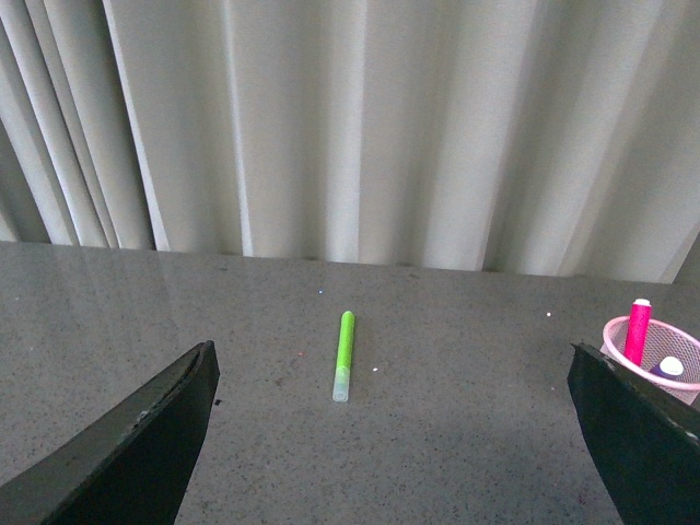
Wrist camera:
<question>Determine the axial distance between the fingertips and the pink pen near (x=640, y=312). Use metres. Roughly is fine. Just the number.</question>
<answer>0.24</answer>
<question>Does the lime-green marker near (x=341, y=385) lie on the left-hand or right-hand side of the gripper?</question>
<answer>left</answer>
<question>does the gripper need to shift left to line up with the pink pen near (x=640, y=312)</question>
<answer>no</answer>
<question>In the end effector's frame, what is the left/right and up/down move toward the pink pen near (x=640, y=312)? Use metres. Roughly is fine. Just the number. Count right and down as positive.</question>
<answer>(0.26, 0.16)</answer>
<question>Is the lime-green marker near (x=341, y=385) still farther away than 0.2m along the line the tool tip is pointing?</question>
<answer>yes</answer>
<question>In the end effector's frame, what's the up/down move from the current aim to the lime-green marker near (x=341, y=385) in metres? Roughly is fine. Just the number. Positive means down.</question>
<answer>0.26</answer>
